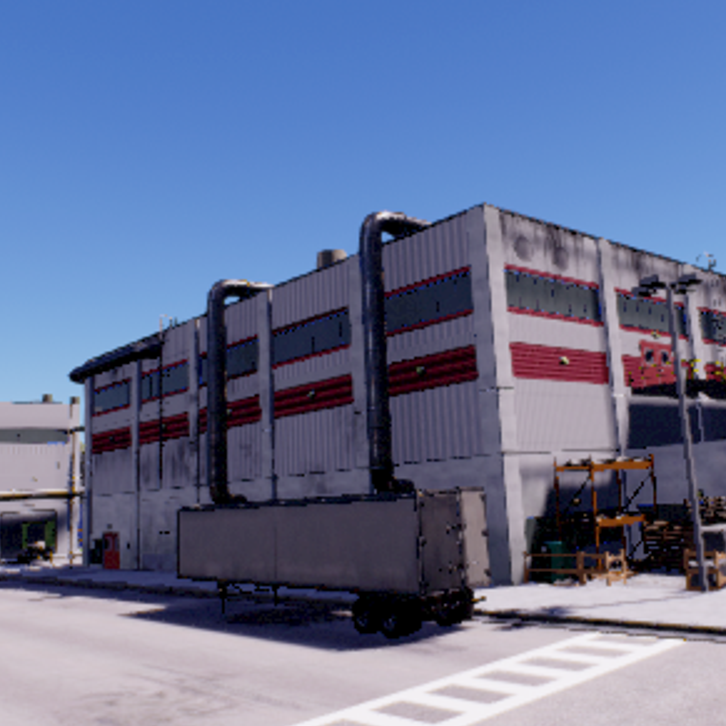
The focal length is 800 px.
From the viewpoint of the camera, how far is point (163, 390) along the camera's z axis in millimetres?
53860

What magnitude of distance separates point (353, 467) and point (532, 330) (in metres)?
10.9

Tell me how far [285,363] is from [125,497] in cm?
2036

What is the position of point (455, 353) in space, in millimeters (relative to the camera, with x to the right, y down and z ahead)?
(3961, -374, 32783)

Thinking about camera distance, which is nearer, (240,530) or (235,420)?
(240,530)

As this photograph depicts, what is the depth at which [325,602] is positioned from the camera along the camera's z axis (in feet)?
101

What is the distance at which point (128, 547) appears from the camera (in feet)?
182

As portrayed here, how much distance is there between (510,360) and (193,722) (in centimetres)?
1894

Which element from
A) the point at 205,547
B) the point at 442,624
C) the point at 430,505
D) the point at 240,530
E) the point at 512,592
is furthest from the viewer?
the point at 205,547

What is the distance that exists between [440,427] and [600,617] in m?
13.1

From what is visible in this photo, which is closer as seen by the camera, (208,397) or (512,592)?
(512,592)

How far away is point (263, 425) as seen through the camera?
143 ft

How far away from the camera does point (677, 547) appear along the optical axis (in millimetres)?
32742

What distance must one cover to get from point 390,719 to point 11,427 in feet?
253

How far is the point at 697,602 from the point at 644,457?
1213cm

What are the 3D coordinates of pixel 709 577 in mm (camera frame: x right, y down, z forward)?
(11021, 6841, 24158)

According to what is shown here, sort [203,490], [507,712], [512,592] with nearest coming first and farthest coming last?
[507,712], [512,592], [203,490]

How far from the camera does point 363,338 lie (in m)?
37.3

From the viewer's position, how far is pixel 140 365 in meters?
56.4

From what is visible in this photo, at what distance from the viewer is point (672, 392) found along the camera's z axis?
38.3m

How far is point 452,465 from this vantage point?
107ft

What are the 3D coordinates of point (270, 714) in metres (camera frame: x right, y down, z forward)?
(-1.66, 6.80, 16.10)

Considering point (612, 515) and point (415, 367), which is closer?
point (612, 515)
